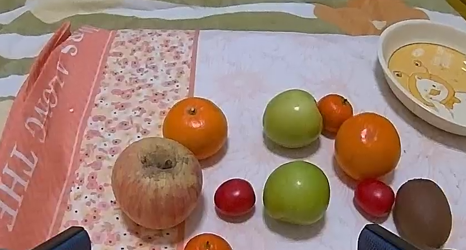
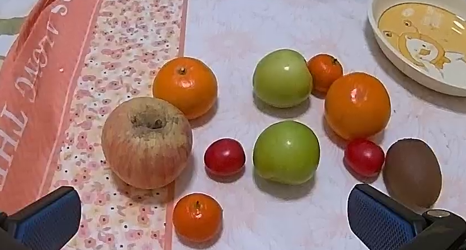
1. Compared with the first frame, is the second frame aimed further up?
no
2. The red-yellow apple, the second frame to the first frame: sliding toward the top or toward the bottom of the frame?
toward the bottom
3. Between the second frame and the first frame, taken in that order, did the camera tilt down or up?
up
